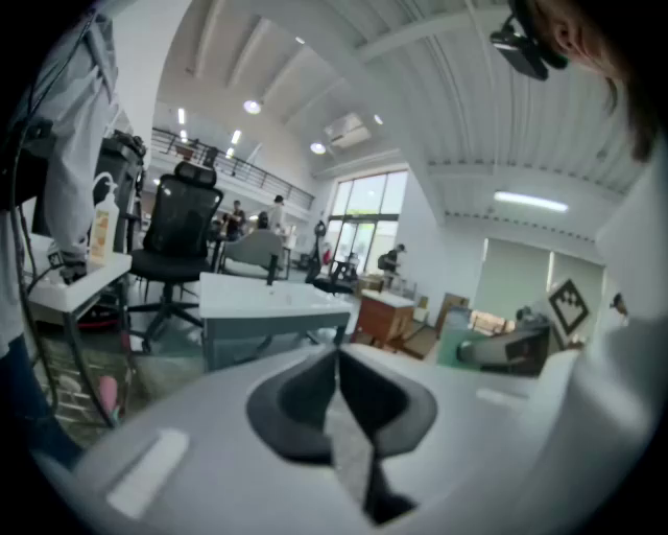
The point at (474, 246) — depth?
3.020 meters

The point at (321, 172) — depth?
6.375 meters

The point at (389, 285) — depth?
3.543 meters

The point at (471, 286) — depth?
2.964 meters

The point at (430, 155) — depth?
1.839 meters

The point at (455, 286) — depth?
3.206 meters

